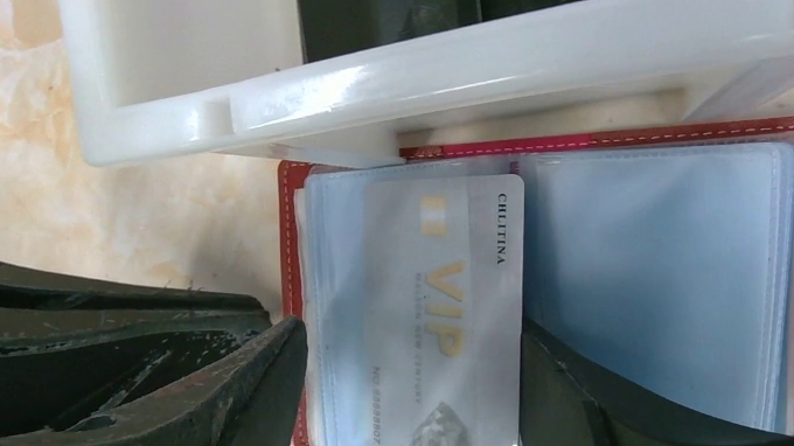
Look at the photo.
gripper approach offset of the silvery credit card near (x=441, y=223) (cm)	1.6
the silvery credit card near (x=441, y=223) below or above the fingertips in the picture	above
